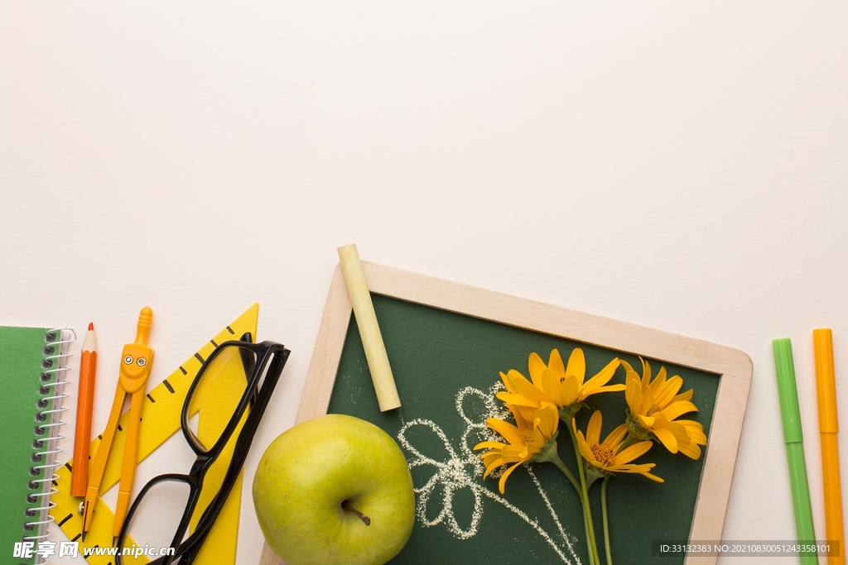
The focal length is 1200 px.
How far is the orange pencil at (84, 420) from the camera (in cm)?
57.3
